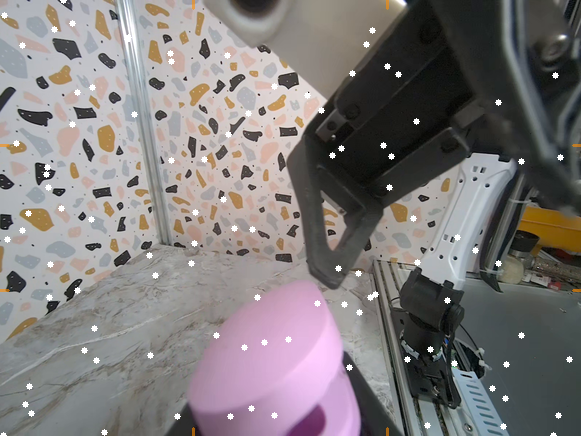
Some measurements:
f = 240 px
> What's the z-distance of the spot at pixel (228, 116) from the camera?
71.0 centimeters
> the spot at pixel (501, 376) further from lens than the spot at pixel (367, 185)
Yes
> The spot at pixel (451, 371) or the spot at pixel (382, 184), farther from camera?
The spot at pixel (451, 371)
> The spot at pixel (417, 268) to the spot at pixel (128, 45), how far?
86.5 centimeters
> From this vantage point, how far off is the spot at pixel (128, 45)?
65.3 centimeters
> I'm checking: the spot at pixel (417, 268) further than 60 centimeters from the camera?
No
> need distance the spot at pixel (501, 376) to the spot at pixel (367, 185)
50.1 centimeters
